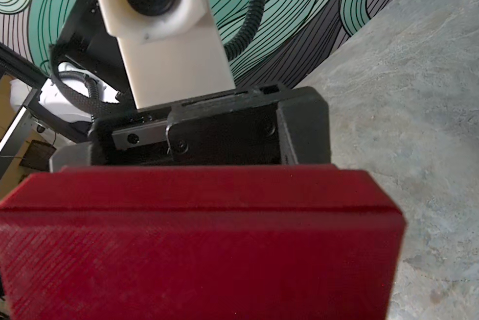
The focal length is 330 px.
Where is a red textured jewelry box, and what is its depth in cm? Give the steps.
Location: (197, 287)
Endpoints: (10, 306), (387, 303)
Apparent size = √((387 - 10)² + (306 - 303)²) = 377 px
Physical size ≈ 7.1 cm
Depth = focal length × physical size / apparent size = 330 × 7.1 / 377 = 6.2 cm
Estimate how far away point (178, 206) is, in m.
0.06
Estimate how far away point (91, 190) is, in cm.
6.5
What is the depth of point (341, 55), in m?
0.61
